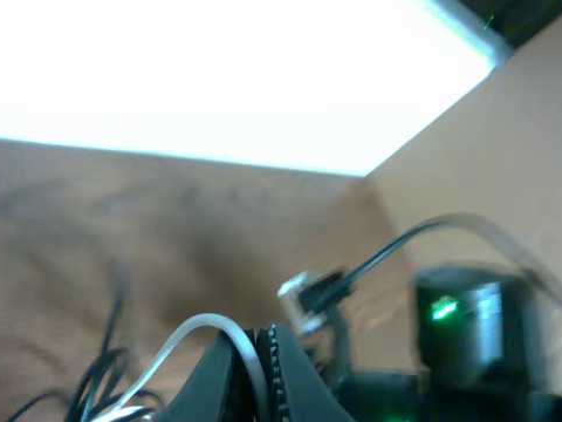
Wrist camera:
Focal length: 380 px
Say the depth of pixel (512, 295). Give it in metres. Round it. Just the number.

0.21

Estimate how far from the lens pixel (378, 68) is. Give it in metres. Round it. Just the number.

0.63

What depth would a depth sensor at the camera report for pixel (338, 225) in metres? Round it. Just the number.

0.80

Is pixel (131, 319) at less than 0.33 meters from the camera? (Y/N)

N

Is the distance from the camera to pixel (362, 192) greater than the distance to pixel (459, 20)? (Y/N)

Y

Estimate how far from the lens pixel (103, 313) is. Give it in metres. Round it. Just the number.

0.41

